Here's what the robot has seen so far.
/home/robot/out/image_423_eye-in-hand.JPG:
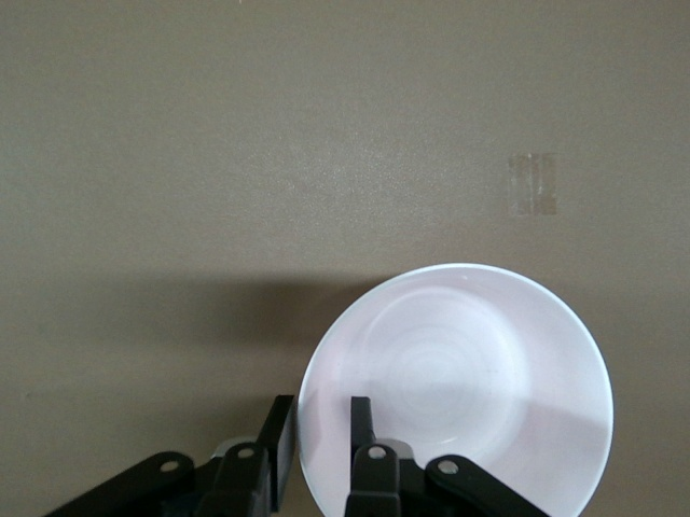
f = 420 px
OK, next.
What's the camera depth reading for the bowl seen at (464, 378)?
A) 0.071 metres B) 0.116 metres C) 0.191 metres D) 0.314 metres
C
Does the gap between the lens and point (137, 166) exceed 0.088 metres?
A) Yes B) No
A
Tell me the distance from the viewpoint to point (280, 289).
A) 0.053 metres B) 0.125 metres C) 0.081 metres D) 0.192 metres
D
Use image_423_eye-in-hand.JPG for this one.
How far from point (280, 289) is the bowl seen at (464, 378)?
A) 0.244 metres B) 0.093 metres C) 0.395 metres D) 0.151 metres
B
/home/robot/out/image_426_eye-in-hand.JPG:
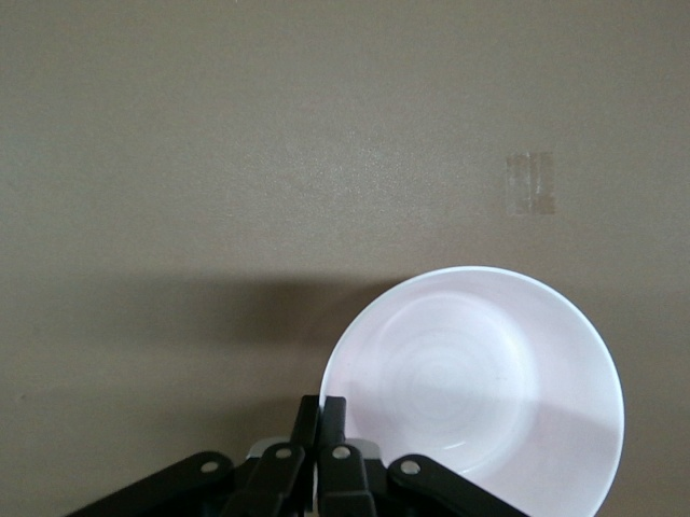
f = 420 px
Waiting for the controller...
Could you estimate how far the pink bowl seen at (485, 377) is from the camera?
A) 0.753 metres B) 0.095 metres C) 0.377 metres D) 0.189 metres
D
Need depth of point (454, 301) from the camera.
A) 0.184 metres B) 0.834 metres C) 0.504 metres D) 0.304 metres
A
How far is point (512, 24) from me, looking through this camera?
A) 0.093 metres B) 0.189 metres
B
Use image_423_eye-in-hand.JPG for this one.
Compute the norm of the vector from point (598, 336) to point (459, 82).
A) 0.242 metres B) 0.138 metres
B
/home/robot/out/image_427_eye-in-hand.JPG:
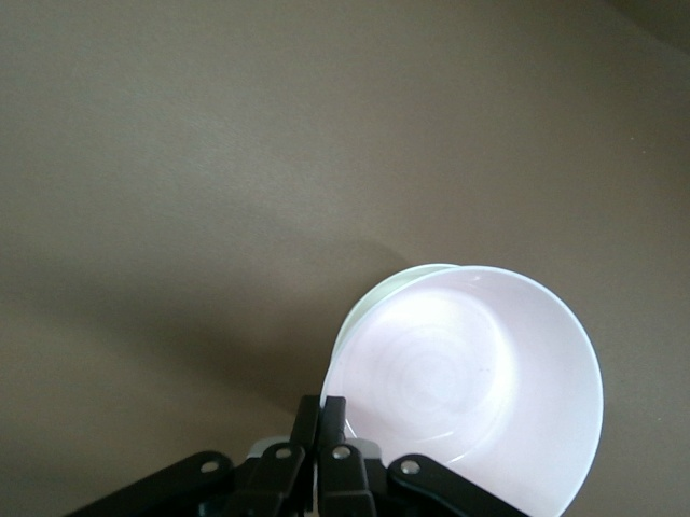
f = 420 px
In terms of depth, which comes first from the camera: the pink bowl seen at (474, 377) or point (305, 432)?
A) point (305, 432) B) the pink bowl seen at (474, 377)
A
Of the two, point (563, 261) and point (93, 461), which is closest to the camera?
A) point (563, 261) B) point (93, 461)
B
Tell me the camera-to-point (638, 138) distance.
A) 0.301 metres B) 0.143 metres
A
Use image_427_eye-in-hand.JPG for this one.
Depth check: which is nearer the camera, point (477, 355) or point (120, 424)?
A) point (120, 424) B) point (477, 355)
B
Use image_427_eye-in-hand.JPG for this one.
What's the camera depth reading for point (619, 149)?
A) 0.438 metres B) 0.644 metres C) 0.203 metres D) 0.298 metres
D
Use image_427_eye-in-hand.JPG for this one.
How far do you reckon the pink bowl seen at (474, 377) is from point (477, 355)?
0.010 metres
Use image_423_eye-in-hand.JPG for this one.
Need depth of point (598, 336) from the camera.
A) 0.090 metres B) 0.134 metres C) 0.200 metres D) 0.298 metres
C
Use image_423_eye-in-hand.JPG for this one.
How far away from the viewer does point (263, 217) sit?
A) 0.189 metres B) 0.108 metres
A
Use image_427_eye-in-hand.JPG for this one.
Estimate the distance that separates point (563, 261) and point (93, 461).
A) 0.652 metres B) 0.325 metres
B
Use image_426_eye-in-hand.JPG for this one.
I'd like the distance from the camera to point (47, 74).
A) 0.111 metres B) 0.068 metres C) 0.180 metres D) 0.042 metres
C
